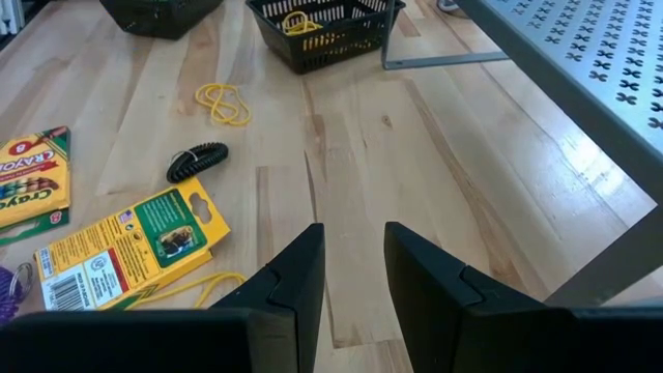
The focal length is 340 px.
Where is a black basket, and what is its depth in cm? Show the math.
Location: (348, 36)
Opposite edges: (263, 36), (383, 36)
Size in pixels = 383 - 263 = 120 px
True size ≈ 14.2 cm
Distance = focal length * true size / size in pixels = 340 * 14.2 / 120 = 40.2 cm
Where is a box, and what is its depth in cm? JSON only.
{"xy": [111, 264], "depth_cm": 21.9}
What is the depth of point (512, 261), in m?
0.23
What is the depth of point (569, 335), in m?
0.04
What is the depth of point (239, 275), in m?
0.23
